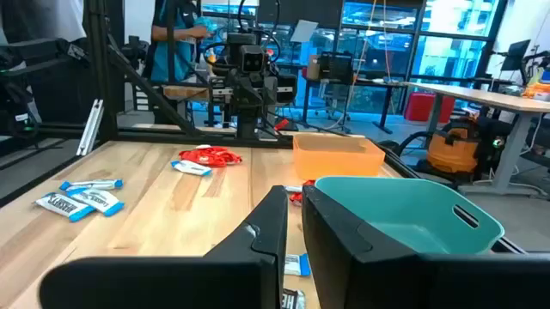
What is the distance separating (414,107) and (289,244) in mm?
4957

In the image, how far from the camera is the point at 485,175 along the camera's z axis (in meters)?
2.796

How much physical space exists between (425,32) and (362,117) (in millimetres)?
1664

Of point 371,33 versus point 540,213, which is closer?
point 540,213

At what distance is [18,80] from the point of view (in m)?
0.679

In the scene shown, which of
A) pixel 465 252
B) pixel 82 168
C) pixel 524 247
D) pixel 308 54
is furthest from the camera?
pixel 308 54

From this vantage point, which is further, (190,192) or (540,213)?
(540,213)

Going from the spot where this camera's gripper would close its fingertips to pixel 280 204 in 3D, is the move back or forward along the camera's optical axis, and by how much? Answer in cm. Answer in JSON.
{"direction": "back", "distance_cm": 2.1}

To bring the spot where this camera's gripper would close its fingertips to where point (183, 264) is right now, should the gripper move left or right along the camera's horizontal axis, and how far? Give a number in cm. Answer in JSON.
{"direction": "left", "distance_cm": 2.2}

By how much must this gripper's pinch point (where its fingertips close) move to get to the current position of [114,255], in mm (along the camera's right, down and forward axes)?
(-204, 107, 229)

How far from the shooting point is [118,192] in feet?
1.567

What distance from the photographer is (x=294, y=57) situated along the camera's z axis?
14.018ft

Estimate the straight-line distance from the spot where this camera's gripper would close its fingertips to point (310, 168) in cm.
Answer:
47.1

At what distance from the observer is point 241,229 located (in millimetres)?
71

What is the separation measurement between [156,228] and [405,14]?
500.7 cm

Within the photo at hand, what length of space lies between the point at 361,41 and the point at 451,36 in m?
1.543

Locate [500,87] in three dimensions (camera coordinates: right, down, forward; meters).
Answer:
(2.611, -0.748, 3.185)

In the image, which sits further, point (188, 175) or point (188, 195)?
point (188, 175)

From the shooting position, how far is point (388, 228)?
425mm

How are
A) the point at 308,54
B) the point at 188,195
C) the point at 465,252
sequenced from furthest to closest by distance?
1. the point at 308,54
2. the point at 188,195
3. the point at 465,252

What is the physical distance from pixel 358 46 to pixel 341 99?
2.793 feet

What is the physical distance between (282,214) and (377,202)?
0.386 meters

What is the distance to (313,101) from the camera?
14.597ft

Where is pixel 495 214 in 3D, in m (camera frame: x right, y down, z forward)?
(1.755, 0.492, 2.191)

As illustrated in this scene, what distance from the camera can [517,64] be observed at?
3.289 m

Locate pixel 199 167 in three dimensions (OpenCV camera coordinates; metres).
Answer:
(-0.157, 0.033, 0.596)

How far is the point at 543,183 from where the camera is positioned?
8.934ft
